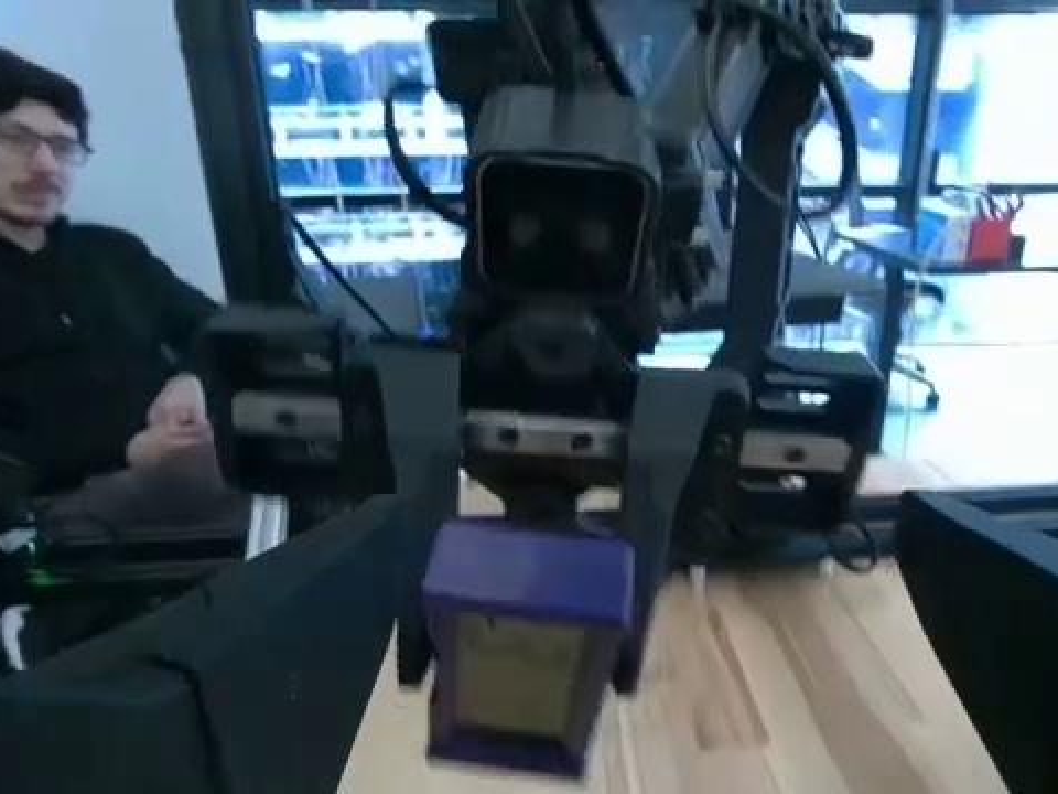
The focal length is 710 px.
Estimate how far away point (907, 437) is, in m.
2.79
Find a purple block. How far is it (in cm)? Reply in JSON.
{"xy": [527, 592], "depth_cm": 11.7}
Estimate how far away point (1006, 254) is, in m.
2.14
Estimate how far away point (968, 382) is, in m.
3.25
